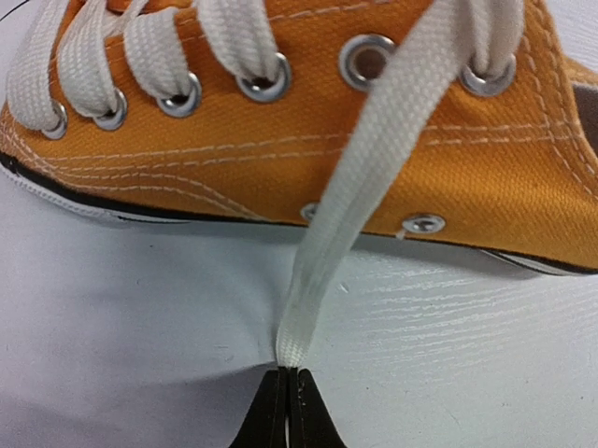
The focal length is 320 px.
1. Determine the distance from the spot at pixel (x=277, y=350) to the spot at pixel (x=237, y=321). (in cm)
1.6 cm.
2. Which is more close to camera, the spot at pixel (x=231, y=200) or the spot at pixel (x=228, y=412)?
The spot at pixel (x=231, y=200).
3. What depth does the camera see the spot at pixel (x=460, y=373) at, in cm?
9.5 cm.
